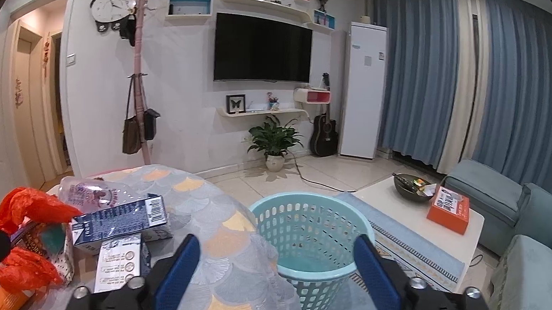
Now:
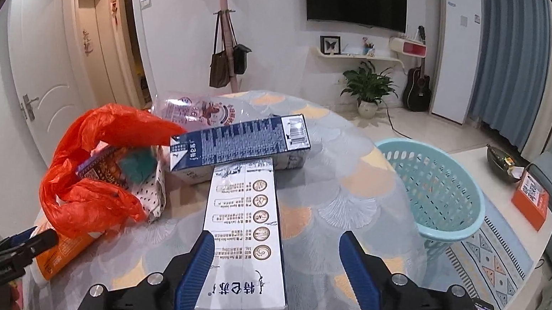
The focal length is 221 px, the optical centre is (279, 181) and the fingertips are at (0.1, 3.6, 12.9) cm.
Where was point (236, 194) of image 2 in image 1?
[114, 263]
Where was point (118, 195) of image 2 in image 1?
[40, 262]
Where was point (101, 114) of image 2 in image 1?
[23, 196]
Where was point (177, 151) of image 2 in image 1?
[76, 229]
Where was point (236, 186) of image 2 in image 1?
[115, 257]
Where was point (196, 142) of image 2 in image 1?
[89, 222]
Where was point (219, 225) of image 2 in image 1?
[104, 286]
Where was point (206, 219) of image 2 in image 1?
[96, 281]
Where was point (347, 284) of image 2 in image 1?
out of view
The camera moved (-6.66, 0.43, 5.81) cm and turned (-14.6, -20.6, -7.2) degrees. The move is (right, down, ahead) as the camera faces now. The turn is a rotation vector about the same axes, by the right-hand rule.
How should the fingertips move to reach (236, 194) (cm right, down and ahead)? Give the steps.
Same point in image 1: (114, 263)
Lens distortion: too large to triangulate
Depth by eye ≈ 16.3 cm
Right of the camera = (x - centre x) × depth / focal length = (236 - 279) × 16.3 / 221 = -3.2 cm
Down from the camera = (y - centre y) × depth / focal length = (194 - 181) × 16.3 / 221 = 1.0 cm
Offset = (right, down, depth) - fingertips = (-3.2, 1.0, 16.3) - (0.1, 3.6, 12.9) = (-3.3, -2.6, 3.4) cm
Between the fingers? no
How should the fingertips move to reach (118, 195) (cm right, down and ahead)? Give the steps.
Same point in image 1: (40, 262)
Lens distortion: too large to triangulate
Depth by eye ≈ 16.5 cm
Right of the camera ≈ -15.0 cm
Down from the camera ≈ 1.3 cm
Offset = (right, down, depth) - fingertips = (-15.0, 1.3, 16.5) - (0.1, 3.6, 12.9) = (-15.1, -2.3, 3.6) cm
Between the fingers? no
